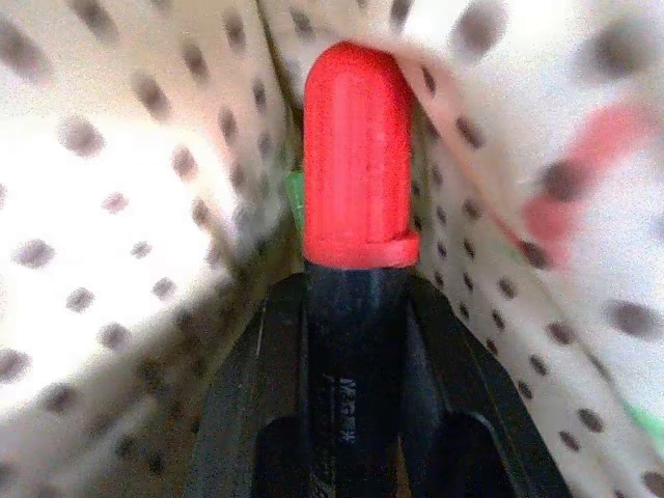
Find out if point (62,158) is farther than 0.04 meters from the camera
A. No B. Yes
B

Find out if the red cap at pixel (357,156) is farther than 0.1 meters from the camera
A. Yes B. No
B

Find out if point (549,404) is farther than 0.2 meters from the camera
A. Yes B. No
B

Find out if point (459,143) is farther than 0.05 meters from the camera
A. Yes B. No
A

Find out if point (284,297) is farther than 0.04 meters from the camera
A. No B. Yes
B

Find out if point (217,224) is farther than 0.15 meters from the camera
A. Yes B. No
B

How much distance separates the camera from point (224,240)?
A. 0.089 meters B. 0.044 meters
A

